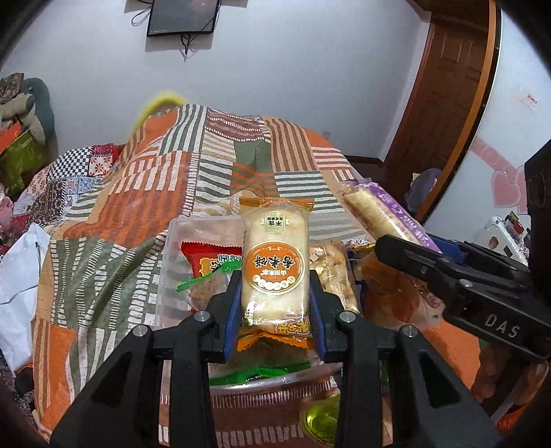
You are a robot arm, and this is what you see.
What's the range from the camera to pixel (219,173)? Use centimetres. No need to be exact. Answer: Pixel (219,173) sits about 42 cm away.
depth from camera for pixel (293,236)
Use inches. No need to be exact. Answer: That's 5 in.
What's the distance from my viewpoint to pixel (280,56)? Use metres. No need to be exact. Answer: Maybe 1.09 m.
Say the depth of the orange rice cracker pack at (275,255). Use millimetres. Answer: Maybe 111 mm.
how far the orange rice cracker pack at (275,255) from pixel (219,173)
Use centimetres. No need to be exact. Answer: Somewhere around 36 cm.
